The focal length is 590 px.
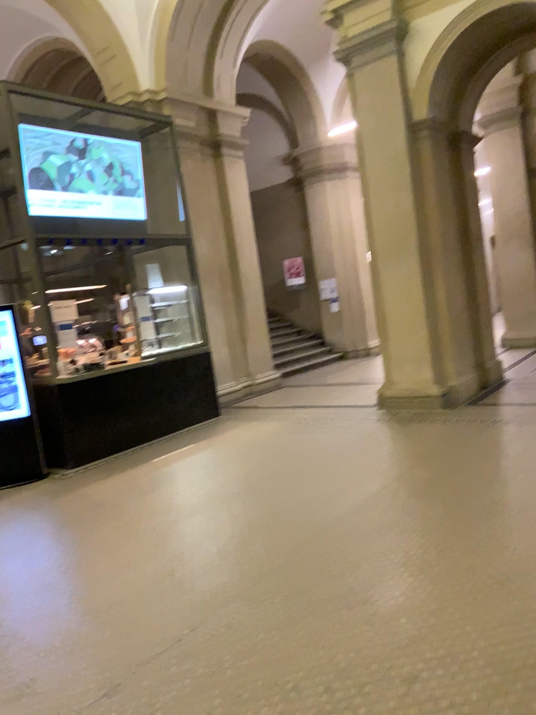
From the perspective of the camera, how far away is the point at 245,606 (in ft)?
9.50

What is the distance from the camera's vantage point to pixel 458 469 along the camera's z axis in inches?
175

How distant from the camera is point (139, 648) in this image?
264 cm

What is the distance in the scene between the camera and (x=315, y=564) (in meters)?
3.24

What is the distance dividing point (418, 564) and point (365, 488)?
129 cm

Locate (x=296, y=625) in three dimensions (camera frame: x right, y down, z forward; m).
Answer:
(0.13, 1.23, 2.65)

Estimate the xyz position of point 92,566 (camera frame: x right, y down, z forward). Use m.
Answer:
(-1.06, 1.32, 3.61)

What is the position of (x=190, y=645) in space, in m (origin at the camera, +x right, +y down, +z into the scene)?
(-0.34, 1.30, 2.61)

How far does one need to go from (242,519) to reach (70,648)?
5.00 feet

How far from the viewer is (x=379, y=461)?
16.3ft

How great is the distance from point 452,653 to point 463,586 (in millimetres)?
541

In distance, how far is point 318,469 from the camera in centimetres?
495

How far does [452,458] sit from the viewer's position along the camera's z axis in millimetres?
4723

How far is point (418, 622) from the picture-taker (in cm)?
254

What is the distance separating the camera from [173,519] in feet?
13.8
